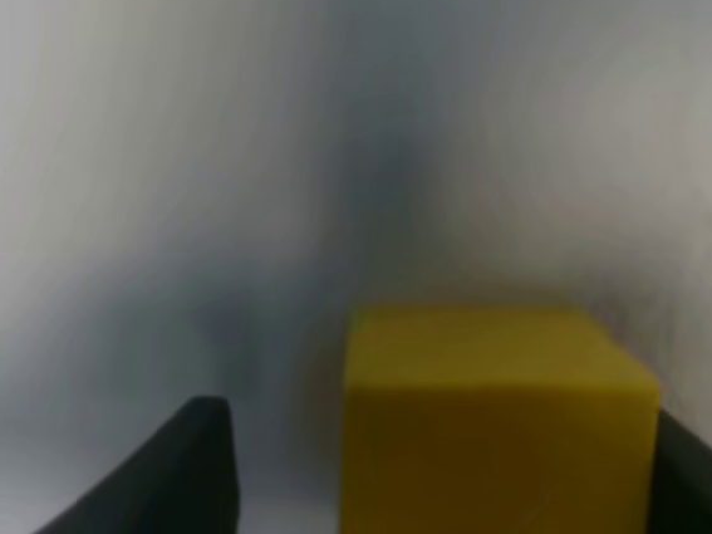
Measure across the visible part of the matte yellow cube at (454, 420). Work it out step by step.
True size ~ 3.9 cm
Endpoints: (344, 420), (657, 420)
Size in pixels = 657 - 344 = 313 px
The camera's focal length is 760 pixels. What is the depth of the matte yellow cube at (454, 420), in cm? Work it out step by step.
Distance = focal length * true size / size in pixels = 760 * 3.9 / 313 = 9.5 cm
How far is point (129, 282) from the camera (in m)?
0.132
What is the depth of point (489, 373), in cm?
9.9
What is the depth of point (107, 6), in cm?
12.6
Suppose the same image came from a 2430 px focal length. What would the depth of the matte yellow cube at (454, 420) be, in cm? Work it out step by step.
Distance = focal length * true size / size in pixels = 2430 * 3.9 / 313 = 30.3 cm
